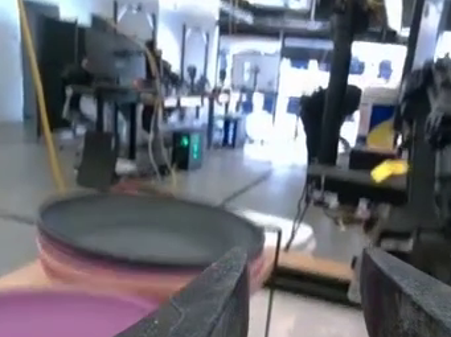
After flipping this image so top swaps with bottom, is the purple plate at <9, 321> on the right or left?
Answer: left
Would turning the camera right swing it away from or toward the purple plate at <9, 321>?
Answer: away from
